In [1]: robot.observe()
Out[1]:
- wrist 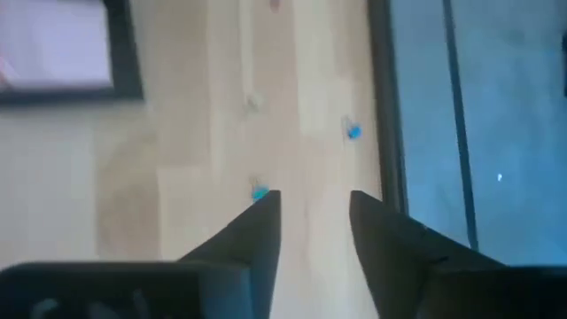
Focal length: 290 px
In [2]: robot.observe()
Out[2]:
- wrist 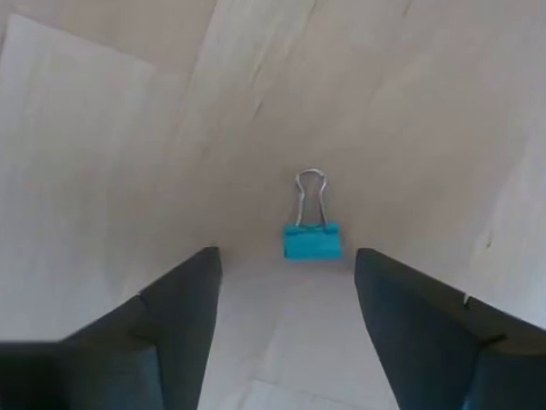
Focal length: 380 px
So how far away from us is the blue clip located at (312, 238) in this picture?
10.7 cm.
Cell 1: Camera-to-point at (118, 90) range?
24.1 cm.
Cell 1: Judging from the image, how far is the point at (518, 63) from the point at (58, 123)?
209.9 cm.
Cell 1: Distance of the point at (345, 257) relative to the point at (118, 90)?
27.5 cm.
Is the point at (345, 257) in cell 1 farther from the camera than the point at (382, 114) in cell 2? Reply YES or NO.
YES.
